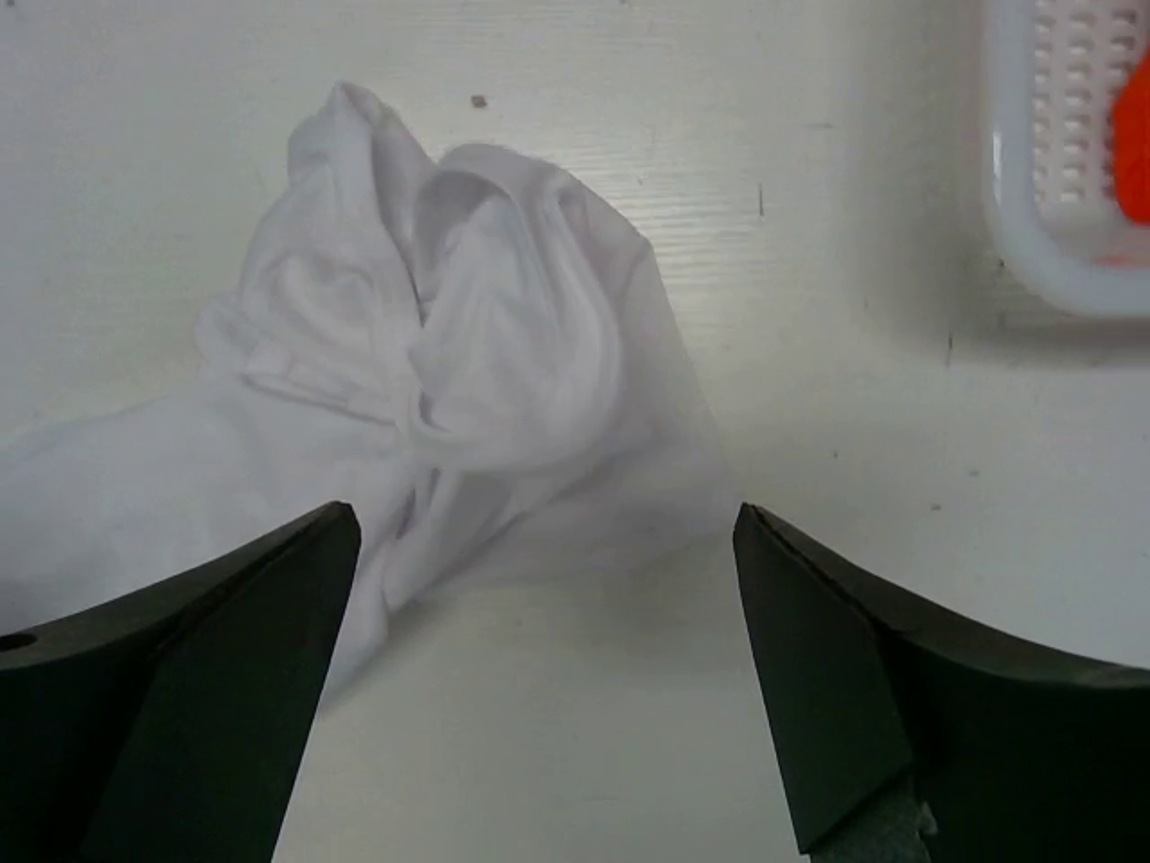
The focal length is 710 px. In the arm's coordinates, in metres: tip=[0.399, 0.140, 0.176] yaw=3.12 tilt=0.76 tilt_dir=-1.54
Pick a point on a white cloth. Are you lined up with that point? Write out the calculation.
White cloth: at (444, 351)
Going straight down, the gripper lands at: (567, 466)
Gap right in the picture ≈ -0.039 m
Gap up in the picture ≈ 0.035 m
Picture right, in the arm's axes = (cos(yaw), sin(yaw)) = (cos(3.12), sin(3.12)) = (-1.000, 0.022)
Picture up, in the arm's axes = (-sin(yaw), cos(yaw)) = (-0.022, -1.000)
Move = gap right · picture right + gap up · picture up = -0.039 · (-1.000, 0.022) + 0.035 · (-0.022, -1.000) = (0.038, -0.036) m
New position = tip + move = (0.399, 0.140) + (0.038, -0.036) = (0.437, 0.104) m
Length of the move = √(0.038² + (-0.036)²) = 0.052 m
Lined up (within 0.02 m)? 0.052 ≥ 0.02, so no
